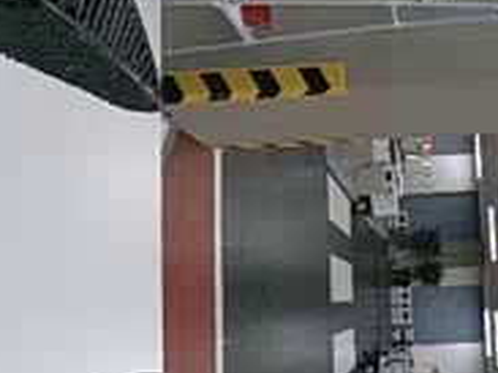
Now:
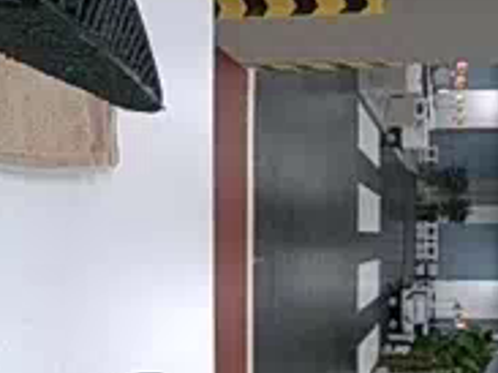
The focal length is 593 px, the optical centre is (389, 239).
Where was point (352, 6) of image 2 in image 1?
[315, 89]
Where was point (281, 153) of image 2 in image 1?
[250, 229]
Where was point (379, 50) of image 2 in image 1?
[343, 129]
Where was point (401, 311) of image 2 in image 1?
out of view
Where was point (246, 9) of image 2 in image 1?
[210, 95]
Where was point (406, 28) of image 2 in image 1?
[369, 107]
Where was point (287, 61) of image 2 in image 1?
[252, 140]
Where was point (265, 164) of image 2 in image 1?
[233, 242]
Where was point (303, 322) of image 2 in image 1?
out of view
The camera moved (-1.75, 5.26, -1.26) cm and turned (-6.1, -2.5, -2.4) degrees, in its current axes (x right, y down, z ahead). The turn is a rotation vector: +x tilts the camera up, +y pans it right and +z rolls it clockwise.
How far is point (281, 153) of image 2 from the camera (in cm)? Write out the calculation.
In image 1: (250, 229)
Lens distortion: small
With the camera's turn undone = (250, 229) rotated by (6.1, 2.5, 2.4) degrees = (278, 161)
Shift in y = 161 - 153 = 8 px, too small to triangulate
Depth ≈ 374.5 cm
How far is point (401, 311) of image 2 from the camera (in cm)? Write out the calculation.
In image 1: out of view, so can't triangulate
Depth ≈ 973.2 cm
